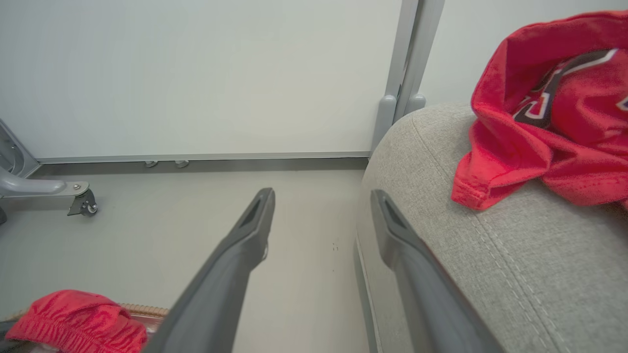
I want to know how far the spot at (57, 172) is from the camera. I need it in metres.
The z-distance from the camera to the spot at (57, 172) is 0.710 metres.
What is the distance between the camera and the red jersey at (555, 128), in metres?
The red jersey at (555, 128) lies at roughly 0.160 metres from the camera.
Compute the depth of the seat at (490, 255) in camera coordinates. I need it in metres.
Looking through the camera, the seat at (490, 255) is about 0.159 metres away.
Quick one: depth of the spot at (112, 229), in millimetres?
The range from the camera to the spot at (112, 229) is 561 millimetres.
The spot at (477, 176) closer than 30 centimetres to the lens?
Yep
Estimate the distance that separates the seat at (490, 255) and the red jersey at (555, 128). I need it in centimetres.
A straight line from the seat at (490, 255) to the red jersey at (555, 128) would be 9.9 centimetres long.
